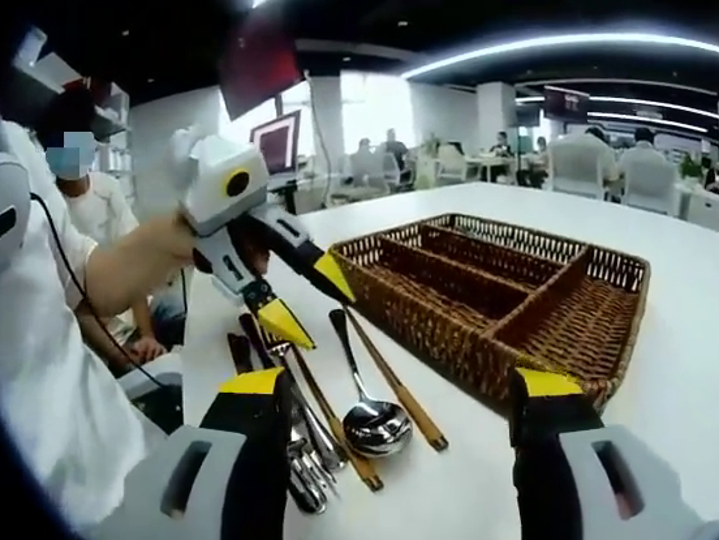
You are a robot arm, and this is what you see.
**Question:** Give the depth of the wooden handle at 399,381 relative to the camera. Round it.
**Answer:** Roughly 20 cm

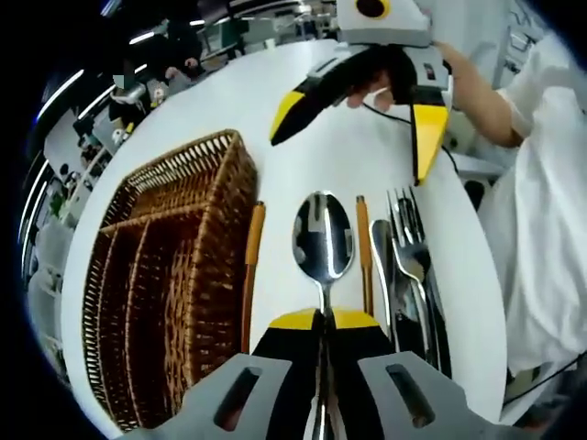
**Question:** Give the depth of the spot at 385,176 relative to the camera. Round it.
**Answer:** Roughly 17 cm

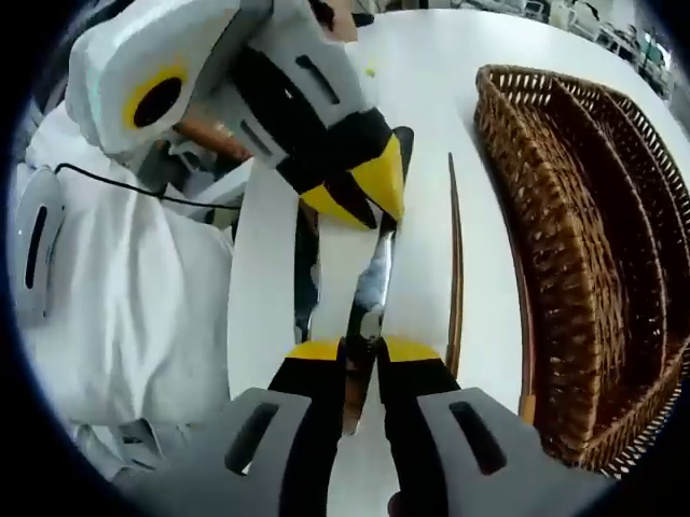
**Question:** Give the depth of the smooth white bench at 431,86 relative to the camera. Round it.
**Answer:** Roughly 19 cm

